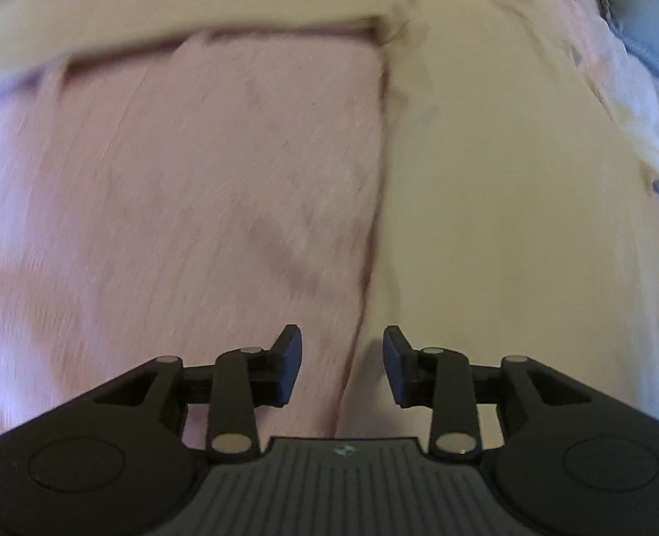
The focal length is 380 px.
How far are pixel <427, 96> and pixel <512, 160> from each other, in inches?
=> 3.3
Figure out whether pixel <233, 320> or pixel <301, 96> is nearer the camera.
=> pixel <233, 320>
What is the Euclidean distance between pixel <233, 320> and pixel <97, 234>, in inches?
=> 3.2
